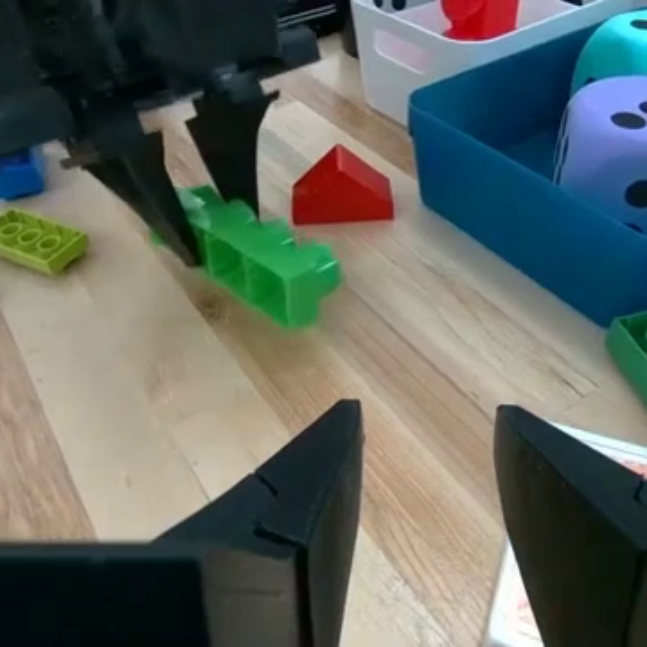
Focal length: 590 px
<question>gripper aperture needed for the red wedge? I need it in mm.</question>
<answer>Approximately 62 millimeters.</answer>
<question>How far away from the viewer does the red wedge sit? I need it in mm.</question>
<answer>Looks like 357 millimeters.</answer>
